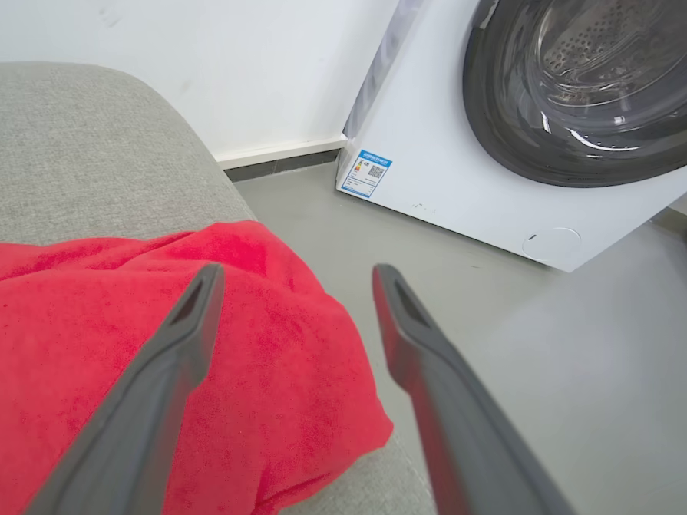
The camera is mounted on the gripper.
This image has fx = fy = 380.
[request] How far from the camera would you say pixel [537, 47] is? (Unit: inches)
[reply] 23.8 inches
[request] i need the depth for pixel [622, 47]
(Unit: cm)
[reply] 59.4 centimetres
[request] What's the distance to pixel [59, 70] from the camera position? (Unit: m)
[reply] 0.291 metres
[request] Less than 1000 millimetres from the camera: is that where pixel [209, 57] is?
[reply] yes
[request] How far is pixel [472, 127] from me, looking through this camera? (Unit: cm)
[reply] 69.8 centimetres
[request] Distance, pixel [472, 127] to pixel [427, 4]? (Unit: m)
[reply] 0.218 metres
